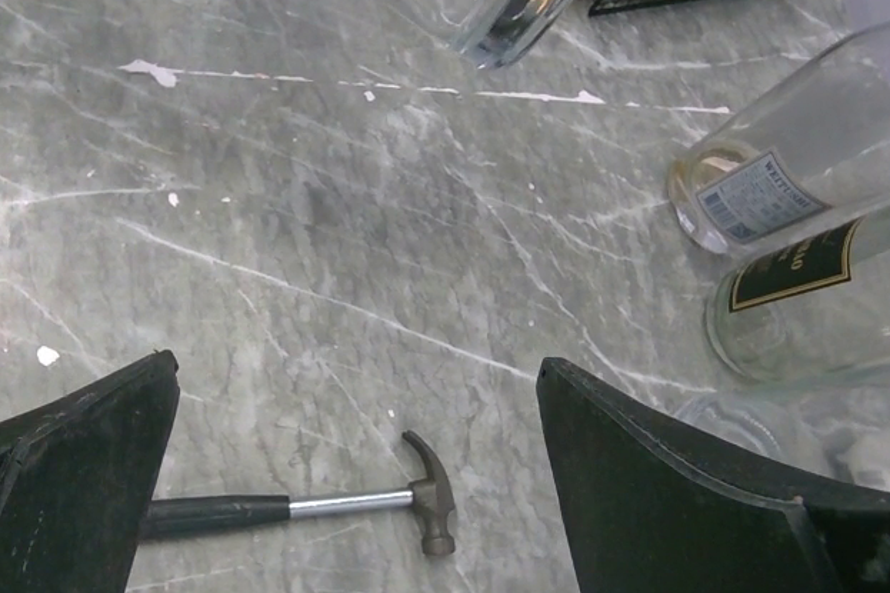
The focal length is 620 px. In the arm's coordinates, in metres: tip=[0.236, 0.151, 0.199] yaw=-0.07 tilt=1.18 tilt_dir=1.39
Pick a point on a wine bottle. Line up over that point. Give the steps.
Wine bottle: at (847, 142)
Going straight down, the gripper lands at: (278, 433)
Offset right in the picture ≈ 0.285 m
Offset up in the picture ≈ 0.148 m
Picture right, in the arm's axes = (cos(yaw), sin(yaw)) = (cos(-0.07), sin(-0.07)) = (0.998, -0.070)
Picture up, in the arm's axes = (-sin(yaw), cos(yaw)) = (0.070, 0.998)
Move = offset right × picture right + offset up × picture up = 0.285 × (0.998, -0.070) + 0.148 × (0.070, 0.998) = (0.295, 0.128) m
Goal = tip + move = (0.236, 0.151) + (0.295, 0.128) = (0.531, 0.279) m
Length of the move = √(0.295² + 0.128²) = 0.322 m
Already lined up (within 0.02 m)? 0.322 ≥ 0.02, so no
